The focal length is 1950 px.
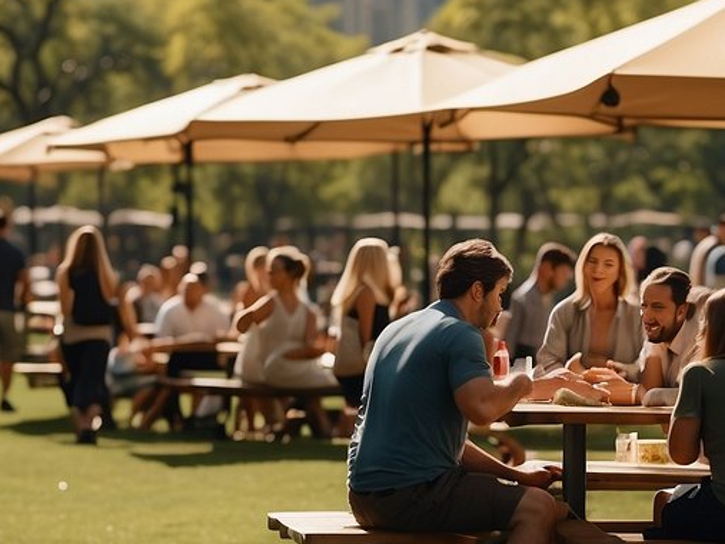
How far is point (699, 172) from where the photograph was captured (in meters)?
64.5

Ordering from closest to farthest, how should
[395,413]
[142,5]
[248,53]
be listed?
1. [395,413]
2. [248,53]
3. [142,5]

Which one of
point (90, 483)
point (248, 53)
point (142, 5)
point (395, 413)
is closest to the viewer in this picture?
point (395, 413)

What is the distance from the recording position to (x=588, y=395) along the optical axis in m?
8.42

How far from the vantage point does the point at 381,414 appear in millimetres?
7795

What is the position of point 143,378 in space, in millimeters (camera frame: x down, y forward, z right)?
(1073, 19648, -2206)

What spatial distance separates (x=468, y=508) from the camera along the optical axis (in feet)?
25.3

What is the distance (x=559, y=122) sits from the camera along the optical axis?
1454cm

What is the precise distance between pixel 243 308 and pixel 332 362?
405 centimetres

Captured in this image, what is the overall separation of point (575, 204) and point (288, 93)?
5085cm

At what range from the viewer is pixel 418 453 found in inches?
304

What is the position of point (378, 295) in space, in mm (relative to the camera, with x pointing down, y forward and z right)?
(156, 12924, 104)

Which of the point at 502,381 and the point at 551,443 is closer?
the point at 502,381

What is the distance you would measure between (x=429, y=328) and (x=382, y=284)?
5.07 metres

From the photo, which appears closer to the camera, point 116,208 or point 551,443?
point 551,443

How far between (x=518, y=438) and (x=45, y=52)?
45.0 metres

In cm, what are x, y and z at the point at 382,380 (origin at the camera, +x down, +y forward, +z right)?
(43, 781, 8)

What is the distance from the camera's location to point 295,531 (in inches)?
312

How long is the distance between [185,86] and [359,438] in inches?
2195

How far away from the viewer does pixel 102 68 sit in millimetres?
61229

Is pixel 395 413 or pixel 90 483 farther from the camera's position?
pixel 90 483

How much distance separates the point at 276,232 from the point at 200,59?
41.3 feet

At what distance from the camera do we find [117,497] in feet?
44.8
